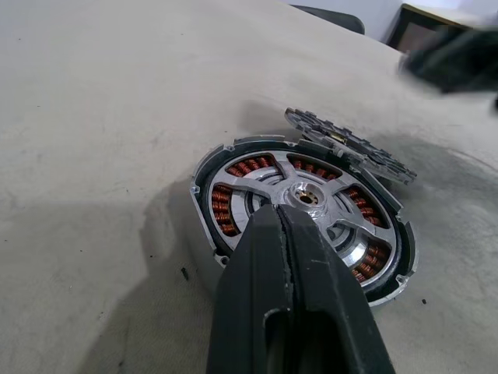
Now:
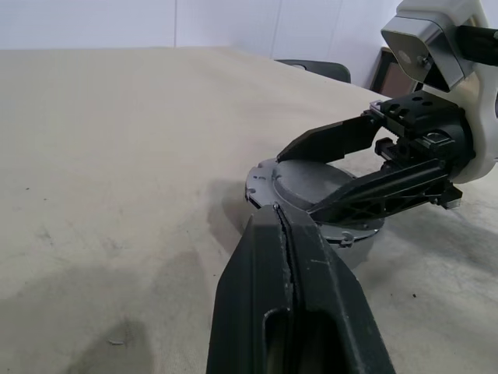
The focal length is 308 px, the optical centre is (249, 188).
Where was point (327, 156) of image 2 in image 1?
moved
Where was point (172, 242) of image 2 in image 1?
[130, 191]
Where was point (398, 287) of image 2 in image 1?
hidden
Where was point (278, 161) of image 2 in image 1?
moved
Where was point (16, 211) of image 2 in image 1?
out of view
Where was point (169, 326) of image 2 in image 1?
[112, 286]
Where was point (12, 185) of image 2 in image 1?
out of view
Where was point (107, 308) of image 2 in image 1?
[42, 260]
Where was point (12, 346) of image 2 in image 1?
out of view
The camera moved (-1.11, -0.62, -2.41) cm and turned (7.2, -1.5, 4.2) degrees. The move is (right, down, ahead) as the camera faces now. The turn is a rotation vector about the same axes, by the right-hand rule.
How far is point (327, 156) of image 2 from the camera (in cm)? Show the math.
Same point in image 1: it moved, so can't triangulate
Depth by eye ~ 21.1 cm
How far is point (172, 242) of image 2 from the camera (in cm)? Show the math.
Same point in image 1: (130, 191)
Lens distortion: small
Without the rotation = (130, 191) rotated by (-7.2, 1.5, -4.2) degrees = (140, 238)
Disparity in x = 140 - 172 = -32 px
Pixels from centre = 140 - 249 = -109 px
Depth = (focal length * move right - pixels from centre * move ahead) / disparity = (308 * (-1.11) - (-109) * (-2.41)) / (-32) = (-341.88 - 262.69) / (-32) = -604.57 / (-32) = 18.9 cm
